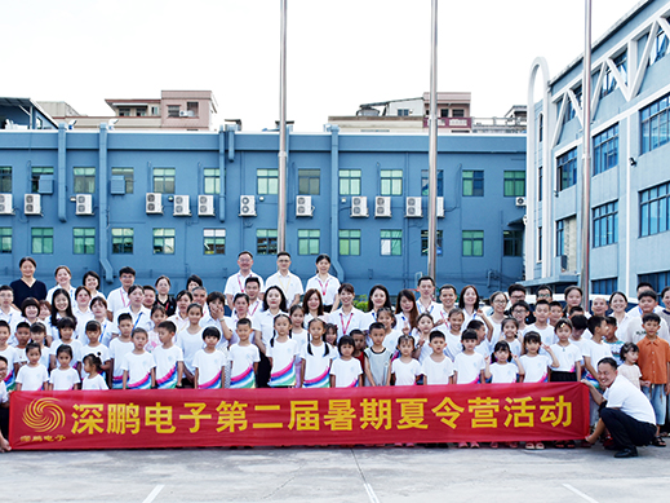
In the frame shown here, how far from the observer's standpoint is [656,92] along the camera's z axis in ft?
76.4

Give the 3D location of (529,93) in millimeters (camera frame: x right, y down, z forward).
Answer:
(8419, -6811, 33995)

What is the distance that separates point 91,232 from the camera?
35.4 m

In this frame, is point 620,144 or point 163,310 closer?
point 163,310

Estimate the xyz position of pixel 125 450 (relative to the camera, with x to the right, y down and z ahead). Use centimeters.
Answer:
(-222, 211, 820)

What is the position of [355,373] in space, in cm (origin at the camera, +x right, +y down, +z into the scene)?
(23, 133, 856)

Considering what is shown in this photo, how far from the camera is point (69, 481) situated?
22.0ft

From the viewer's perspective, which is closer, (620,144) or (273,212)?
(620,144)

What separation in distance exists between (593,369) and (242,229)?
27823 mm

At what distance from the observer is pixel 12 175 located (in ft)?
116

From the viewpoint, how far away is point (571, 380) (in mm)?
8808

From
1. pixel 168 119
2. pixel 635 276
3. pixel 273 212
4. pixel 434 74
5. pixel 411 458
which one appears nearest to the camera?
pixel 411 458

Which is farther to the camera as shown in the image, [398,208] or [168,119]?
[168,119]

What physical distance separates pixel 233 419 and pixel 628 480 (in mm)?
3900

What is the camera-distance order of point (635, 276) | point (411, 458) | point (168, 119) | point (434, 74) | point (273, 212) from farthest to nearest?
point (168, 119), point (273, 212), point (635, 276), point (434, 74), point (411, 458)

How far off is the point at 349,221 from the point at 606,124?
12684 mm

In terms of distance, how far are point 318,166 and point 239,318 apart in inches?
1077

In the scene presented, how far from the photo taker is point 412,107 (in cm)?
5863

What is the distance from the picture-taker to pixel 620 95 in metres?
26.4

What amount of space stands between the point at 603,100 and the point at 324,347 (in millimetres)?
22499

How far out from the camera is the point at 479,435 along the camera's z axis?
8.43 m

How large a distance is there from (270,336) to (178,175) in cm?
2761

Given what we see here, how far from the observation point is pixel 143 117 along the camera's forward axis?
56.5 meters
